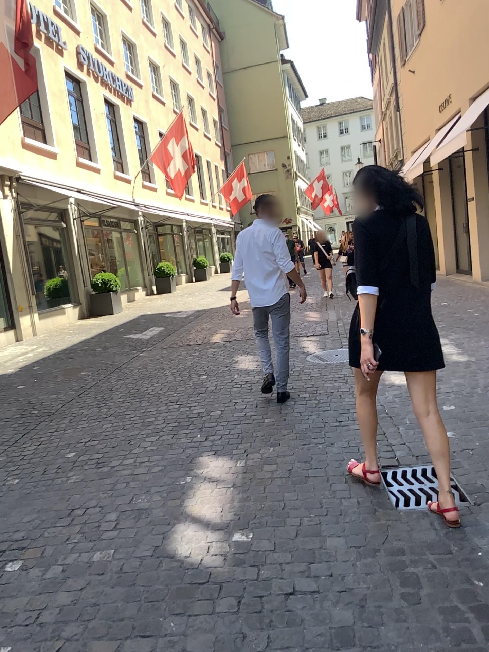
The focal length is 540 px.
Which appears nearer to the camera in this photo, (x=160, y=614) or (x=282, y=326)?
(x=160, y=614)

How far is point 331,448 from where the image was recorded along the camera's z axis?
11.8ft

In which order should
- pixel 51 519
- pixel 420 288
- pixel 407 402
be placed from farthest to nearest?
pixel 407 402, pixel 51 519, pixel 420 288

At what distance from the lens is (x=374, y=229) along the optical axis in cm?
247

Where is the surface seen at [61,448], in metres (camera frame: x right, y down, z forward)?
(-1.44, 0.97, 4.25)

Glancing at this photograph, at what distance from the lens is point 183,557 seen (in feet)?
7.94

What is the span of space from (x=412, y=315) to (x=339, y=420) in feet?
5.87

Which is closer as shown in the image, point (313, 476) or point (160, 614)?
point (160, 614)

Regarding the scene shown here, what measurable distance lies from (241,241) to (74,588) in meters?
3.00

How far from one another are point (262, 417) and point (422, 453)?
133cm

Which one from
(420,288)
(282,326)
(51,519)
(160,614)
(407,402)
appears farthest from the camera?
(282,326)

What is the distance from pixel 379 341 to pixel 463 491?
107cm

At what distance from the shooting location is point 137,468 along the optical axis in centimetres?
356

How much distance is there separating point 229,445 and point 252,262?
1.54 metres

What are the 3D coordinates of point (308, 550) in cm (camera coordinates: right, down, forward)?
(28, 99, 238)

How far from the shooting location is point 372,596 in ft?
6.68

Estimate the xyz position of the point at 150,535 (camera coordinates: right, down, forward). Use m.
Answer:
(-0.46, 1.03, 2.65)

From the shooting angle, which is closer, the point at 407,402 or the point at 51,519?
the point at 51,519

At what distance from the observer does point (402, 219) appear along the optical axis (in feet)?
8.20

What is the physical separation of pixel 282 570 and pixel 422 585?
0.55 m

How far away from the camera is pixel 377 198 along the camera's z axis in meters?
2.52

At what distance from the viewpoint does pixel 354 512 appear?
107 inches

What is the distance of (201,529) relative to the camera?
265 cm
